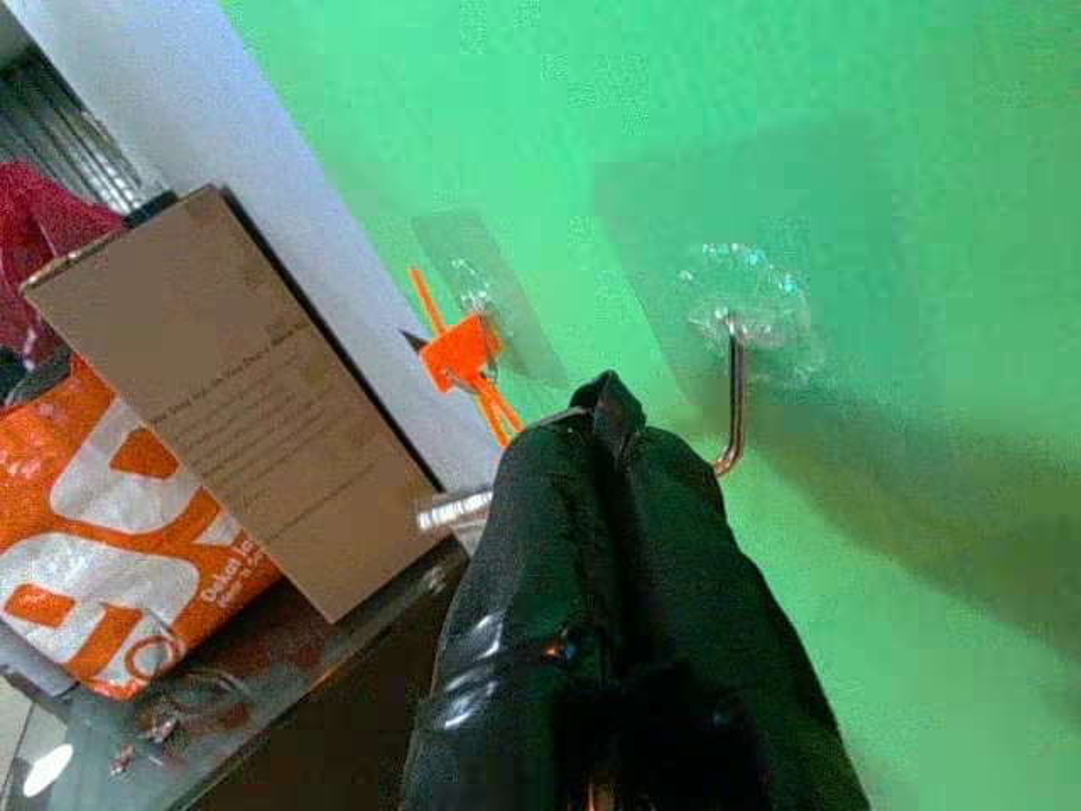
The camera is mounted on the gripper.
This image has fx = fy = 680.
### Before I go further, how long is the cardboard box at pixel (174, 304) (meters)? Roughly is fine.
Maybe 0.38 meters.

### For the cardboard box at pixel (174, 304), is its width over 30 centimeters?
no

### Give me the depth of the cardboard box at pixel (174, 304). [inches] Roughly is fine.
It's roughly 21 inches from the lens.

